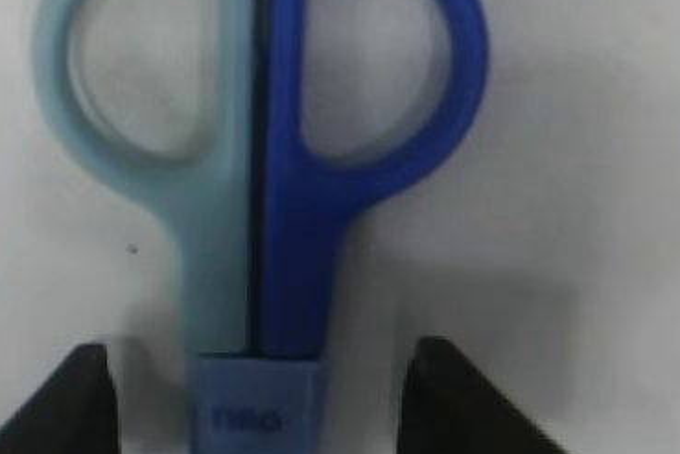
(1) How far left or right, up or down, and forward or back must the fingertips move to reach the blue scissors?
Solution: 0 mm right, 22 mm up and 2 mm forward
